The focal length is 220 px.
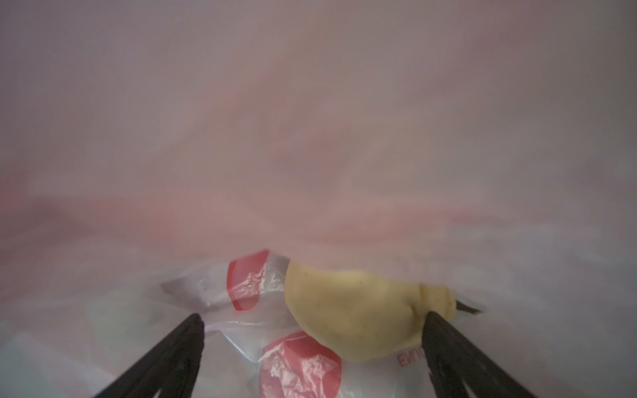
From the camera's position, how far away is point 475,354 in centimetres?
6.8

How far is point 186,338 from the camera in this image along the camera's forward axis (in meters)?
0.081

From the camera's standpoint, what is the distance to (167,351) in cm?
7.2

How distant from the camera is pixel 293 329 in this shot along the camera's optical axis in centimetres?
13.4

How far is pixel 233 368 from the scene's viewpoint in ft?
0.454

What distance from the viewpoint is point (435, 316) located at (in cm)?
8.7

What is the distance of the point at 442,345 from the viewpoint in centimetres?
8.0

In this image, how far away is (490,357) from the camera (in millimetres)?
123

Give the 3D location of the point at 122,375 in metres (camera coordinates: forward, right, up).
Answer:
(0.062, -0.054, -0.047)

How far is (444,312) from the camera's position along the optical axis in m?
0.102
